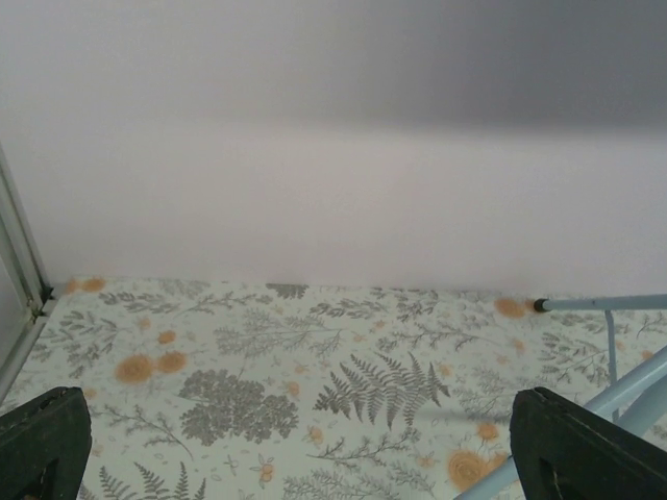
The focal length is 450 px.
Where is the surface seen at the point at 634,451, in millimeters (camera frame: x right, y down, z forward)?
(43, 29, 69)

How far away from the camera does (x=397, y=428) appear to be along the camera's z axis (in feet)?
1.564

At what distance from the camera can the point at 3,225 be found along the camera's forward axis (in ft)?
1.631

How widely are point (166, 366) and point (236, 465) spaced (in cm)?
14.2

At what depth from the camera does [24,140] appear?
0.464 m

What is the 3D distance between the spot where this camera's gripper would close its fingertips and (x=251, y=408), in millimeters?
404

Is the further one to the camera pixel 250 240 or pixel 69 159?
pixel 250 240

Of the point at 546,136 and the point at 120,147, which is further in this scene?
the point at 546,136

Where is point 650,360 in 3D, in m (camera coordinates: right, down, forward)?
(0.213, 0.075, 0.323)

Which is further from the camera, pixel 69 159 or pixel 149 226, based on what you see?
pixel 149 226

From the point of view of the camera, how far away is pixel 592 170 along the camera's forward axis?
55.4cm

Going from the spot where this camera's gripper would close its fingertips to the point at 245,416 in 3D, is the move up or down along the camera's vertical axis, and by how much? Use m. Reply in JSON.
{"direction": "down", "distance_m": 0.138}

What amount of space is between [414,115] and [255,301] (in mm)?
303

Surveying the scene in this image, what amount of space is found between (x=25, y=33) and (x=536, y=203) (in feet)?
1.935

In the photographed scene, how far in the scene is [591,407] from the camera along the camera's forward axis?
1.074 ft

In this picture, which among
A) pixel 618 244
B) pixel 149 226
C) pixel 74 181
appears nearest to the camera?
pixel 74 181

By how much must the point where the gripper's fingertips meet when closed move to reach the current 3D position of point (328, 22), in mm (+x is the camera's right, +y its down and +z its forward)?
(2, -250, 331)

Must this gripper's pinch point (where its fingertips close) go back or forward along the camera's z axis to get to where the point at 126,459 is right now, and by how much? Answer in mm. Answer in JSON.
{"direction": "forward", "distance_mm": 311}

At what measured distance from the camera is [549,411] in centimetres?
8.5

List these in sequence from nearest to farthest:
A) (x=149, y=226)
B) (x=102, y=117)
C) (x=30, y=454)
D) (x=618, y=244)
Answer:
(x=30, y=454), (x=102, y=117), (x=149, y=226), (x=618, y=244)

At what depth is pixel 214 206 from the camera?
21.27 inches

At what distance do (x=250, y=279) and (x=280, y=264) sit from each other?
5.1 centimetres

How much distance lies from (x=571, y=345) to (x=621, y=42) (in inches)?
14.08

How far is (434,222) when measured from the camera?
58.3cm

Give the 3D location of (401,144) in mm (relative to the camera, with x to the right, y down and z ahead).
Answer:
(75, -118, 511)

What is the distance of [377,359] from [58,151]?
1.437ft

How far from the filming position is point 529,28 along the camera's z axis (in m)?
0.447
